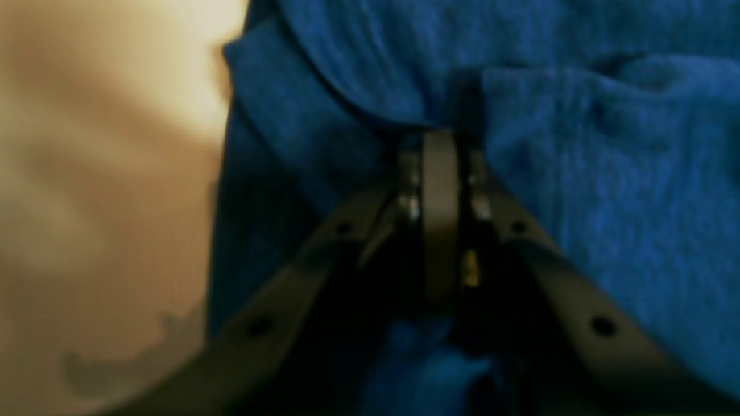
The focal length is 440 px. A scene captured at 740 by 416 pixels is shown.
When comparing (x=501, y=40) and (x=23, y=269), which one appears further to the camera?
(x=23, y=269)

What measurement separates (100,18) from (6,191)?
67mm

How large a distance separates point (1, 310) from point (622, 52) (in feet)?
0.71

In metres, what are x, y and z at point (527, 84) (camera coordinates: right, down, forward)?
(0.040, -0.032, 0.105)

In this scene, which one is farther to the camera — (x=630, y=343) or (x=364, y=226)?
(x=364, y=226)

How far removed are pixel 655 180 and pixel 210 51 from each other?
4.99 inches

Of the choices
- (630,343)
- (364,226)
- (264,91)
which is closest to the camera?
(630,343)

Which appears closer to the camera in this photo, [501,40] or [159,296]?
[501,40]

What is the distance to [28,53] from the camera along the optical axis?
0.15 m

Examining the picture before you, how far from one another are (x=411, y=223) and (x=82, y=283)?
121 millimetres

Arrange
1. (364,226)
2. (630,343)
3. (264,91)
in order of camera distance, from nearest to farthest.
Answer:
(630,343) → (364,226) → (264,91)

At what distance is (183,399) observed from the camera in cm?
5.7

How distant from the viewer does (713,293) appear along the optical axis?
0.11 m

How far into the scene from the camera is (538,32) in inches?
4.22

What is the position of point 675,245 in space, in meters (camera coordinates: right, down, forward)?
(0.081, 0.010, 0.105)

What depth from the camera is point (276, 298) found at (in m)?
0.07

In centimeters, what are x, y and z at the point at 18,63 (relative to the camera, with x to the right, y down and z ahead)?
(-10.7, -4.5, 14.8)

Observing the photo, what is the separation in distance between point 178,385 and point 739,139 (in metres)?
0.13

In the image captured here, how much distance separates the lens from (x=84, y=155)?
0.486 ft

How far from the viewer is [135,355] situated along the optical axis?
16.0 centimetres

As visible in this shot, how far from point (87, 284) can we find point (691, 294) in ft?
0.60

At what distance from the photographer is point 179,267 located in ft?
0.48

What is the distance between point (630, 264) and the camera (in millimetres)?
106
